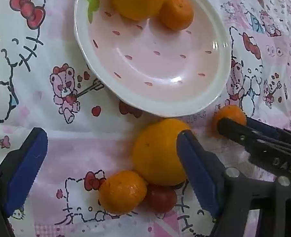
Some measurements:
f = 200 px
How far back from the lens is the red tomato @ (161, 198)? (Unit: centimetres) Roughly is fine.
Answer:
18 centimetres
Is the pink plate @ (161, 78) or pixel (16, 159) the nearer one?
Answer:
pixel (16, 159)
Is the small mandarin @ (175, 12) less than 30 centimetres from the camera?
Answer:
yep
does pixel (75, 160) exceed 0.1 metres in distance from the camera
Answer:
yep
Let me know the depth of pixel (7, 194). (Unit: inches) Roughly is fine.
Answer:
2 inches
